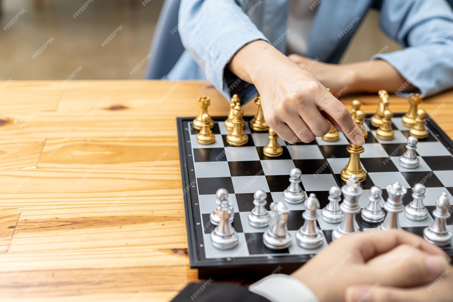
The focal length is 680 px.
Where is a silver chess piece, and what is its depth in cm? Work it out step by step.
Location: (348, 208)
Endpoints: (342, 235), (355, 175)
Apparent size = √((355 - 342)² + (235 - 175)²) = 61 px
Actual size ≈ 4.6 cm
Distance = focal length × actual size / apparent size = 680 × 4.6 / 61 = 51.3 cm
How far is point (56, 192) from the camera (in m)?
0.565
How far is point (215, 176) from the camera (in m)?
0.581
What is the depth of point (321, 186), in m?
0.574
